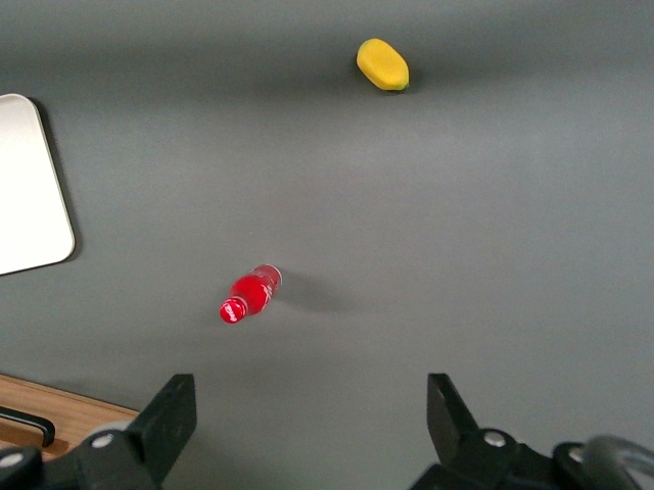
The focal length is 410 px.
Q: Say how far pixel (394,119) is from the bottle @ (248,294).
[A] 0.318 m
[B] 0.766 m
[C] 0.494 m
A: [A] 0.318 m
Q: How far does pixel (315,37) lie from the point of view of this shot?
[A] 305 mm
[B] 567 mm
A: [B] 567 mm
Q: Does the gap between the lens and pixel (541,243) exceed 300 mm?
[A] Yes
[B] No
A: [A] Yes
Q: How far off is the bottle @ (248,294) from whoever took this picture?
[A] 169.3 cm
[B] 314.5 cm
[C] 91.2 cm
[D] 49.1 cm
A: [D] 49.1 cm
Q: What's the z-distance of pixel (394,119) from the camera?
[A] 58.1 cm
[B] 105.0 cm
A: [A] 58.1 cm
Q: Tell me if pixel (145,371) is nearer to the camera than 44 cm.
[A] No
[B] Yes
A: [A] No
